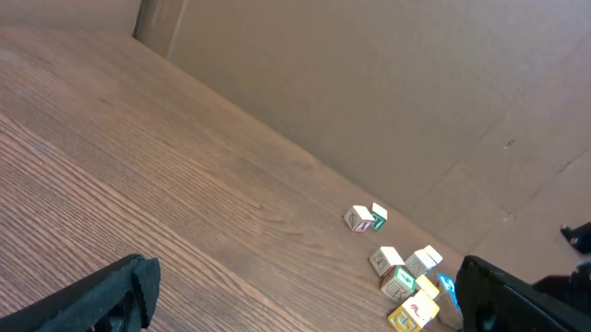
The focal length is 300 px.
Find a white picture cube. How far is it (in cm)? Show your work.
Position in the image: (386, 259)
Edge pixels: (374, 266), (397, 253)
Apparent span = √((397 - 374)² + (266 - 253)²) = 26 px
Real span ≈ 3.8 cm
Depth = focal length · real span / apparent span = 300 · 3.8 / 26 = 43.8 cm
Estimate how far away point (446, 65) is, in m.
0.523
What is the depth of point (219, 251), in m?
0.309
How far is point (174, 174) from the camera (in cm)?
36.8
